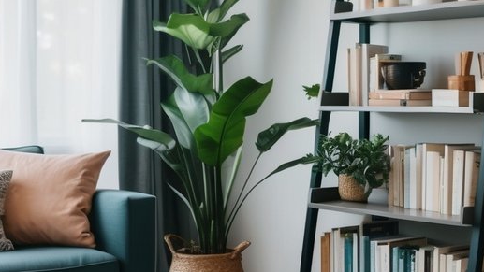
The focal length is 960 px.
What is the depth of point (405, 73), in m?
3.828
